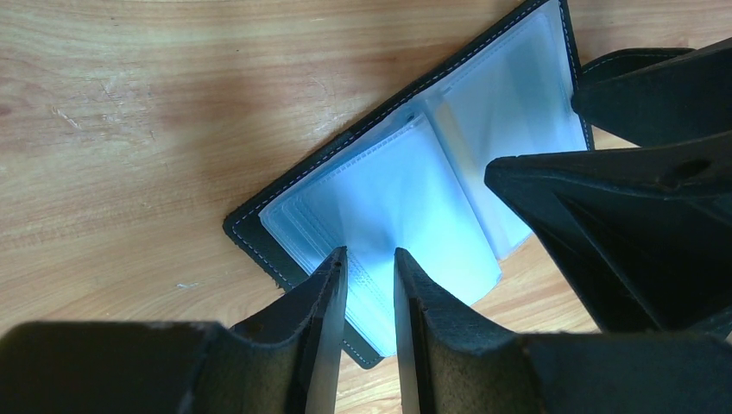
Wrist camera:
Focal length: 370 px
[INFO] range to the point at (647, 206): 9.4 centimeters
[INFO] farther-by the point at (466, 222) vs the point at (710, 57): 4.8 centimeters
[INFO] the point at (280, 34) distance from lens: 11.6 centimeters
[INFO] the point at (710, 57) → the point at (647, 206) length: 6.4 centimeters
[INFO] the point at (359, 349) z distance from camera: 17.4 centimeters
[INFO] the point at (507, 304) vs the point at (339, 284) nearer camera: The point at (339, 284)
